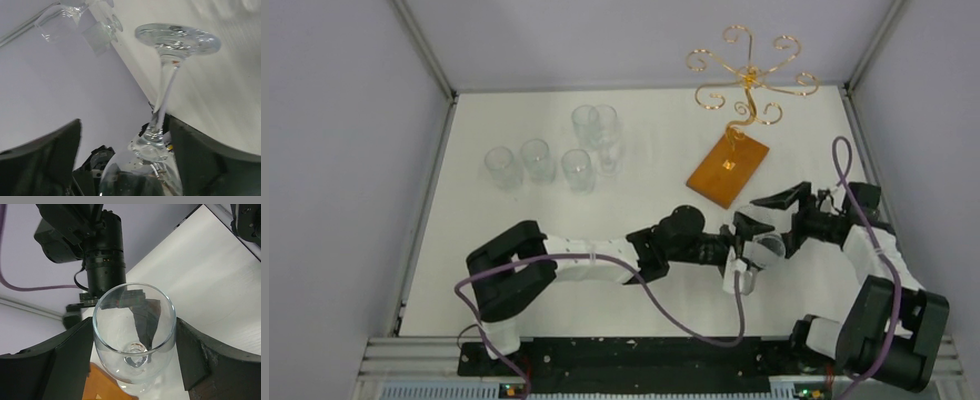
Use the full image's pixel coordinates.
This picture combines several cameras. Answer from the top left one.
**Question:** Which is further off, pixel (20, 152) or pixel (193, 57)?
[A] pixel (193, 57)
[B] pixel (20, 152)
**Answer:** [A]

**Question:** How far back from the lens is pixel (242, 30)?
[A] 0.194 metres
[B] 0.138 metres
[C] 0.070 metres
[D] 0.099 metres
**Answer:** [B]

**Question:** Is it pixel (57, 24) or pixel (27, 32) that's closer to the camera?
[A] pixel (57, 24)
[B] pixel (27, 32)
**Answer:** [A]

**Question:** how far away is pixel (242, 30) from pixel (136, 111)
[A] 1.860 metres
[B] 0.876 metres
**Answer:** [B]

